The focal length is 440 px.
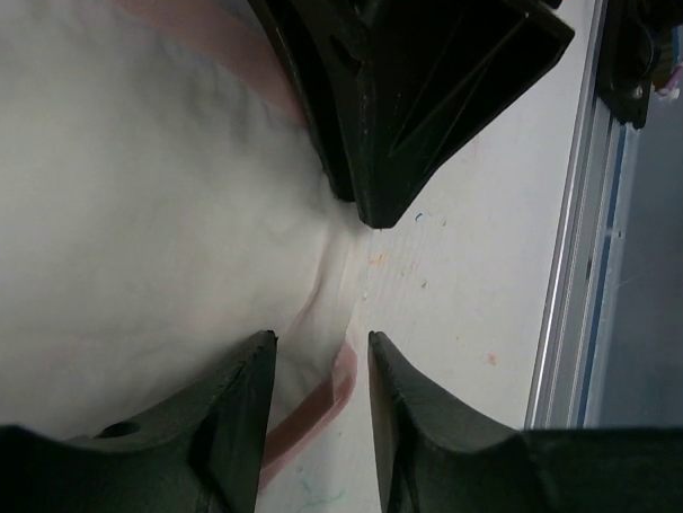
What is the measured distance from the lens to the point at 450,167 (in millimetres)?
212

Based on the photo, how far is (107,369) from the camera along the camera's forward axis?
0.119m

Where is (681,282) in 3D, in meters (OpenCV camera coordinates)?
(0.343, 0.026, 0.433)

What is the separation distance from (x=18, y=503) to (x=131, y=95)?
0.376 feet

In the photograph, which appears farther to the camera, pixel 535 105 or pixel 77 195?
pixel 535 105

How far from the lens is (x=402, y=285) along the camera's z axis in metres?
0.192

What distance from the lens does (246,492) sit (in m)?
0.099

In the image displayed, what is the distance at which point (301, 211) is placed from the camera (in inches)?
6.26

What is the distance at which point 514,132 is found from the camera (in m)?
0.248

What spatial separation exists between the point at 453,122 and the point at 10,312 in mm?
127

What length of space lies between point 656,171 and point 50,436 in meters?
0.462

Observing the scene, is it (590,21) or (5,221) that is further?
(590,21)

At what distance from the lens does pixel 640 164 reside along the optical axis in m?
0.356

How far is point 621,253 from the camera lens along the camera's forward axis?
334 millimetres

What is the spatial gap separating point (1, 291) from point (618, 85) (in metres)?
0.368

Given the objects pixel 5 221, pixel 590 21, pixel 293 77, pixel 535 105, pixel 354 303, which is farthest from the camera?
pixel 590 21

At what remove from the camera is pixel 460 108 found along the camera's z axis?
0.126m

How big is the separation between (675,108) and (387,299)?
0.406 metres

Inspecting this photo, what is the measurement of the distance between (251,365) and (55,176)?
6.9 cm

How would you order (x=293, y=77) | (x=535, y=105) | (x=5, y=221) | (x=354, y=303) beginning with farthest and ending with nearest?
1. (x=535, y=105)
2. (x=354, y=303)
3. (x=293, y=77)
4. (x=5, y=221)

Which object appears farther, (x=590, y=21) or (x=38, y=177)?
(x=590, y=21)

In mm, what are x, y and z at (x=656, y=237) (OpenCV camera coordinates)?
(280, -17, 383)

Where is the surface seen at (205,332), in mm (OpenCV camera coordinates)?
(-42, 23, 136)
